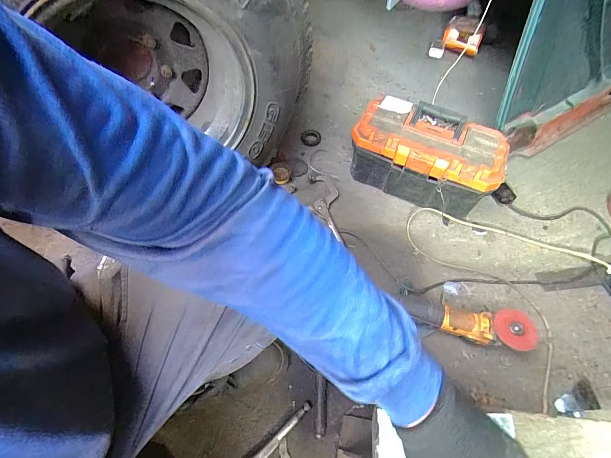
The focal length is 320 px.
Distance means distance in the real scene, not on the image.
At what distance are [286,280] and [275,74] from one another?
1.862 ft

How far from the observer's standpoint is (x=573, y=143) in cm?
117.8

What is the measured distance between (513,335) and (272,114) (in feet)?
2.361

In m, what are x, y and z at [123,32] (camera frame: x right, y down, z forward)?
(-0.361, -0.389, 0.635)

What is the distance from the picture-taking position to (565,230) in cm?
94.1

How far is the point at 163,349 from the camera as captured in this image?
35.1cm

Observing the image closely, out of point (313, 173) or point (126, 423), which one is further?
point (313, 173)

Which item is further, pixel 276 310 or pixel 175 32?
pixel 175 32

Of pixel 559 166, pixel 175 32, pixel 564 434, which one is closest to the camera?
pixel 564 434

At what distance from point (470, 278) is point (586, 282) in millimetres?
307

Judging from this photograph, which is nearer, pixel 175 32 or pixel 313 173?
pixel 175 32

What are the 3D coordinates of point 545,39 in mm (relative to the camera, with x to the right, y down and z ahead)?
(643, -508, 857)

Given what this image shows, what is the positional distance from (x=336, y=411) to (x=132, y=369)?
0.459 metres

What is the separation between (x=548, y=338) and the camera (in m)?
0.759

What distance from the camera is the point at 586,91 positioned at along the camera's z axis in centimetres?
116.7

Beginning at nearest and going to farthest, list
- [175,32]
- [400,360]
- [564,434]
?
[400,360], [564,434], [175,32]

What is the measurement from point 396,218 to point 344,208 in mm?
154

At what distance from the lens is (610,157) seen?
45.19 inches

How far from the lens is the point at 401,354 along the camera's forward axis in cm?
25.7

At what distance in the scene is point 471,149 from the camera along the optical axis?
2.660 ft

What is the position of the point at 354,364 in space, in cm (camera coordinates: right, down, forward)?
(4.1, 11.2, 26.5)

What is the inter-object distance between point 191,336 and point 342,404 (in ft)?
1.465

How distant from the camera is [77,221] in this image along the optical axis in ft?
0.669
